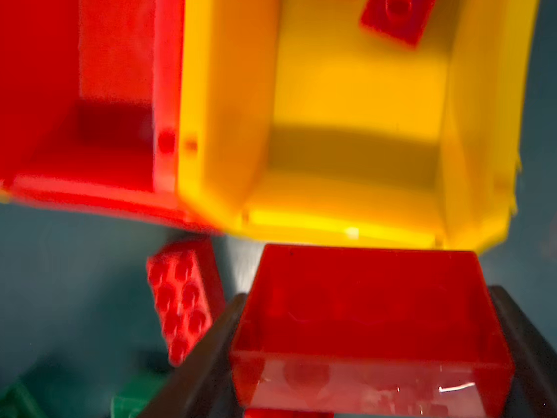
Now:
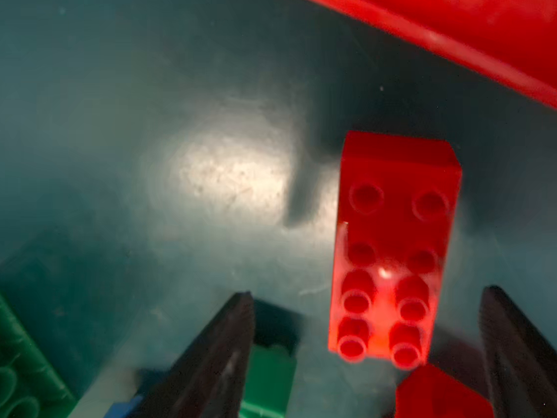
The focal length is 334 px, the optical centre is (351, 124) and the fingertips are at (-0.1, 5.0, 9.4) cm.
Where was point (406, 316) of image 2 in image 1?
[189, 329]
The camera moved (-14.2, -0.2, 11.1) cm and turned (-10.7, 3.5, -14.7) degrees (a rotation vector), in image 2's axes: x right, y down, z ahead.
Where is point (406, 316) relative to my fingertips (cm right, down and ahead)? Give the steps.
In image 1: (189, 329)
Lens distortion: small
Corrected for the turn = (189, 329) rotated by (10.7, -3.5, 14.7) degrees = (140, 211)
Parallax in x = 140 - 406 = -266 px
Pixels from centre = 140 - 351 = -211 px
Depth = (focal length * move right - pixels from centre * move ahead) / parallax = (334 * (-14.2) - (-211) * 11.1) / (-266) = (-4742.8 - (-2342.1)) / (-266) = -2400.7 / (-266) = 9.0 cm
Right of the camera ~ 1.5 cm
Down from the camera ~ 4.9 cm
From the fingertips = (right, down, depth) - fingertips = (1.5, 4.9, 9.0) - (-0.1, 5.0, 9.4) = (1.6, -0.1, -0.4) cm
Between the fingers? yes
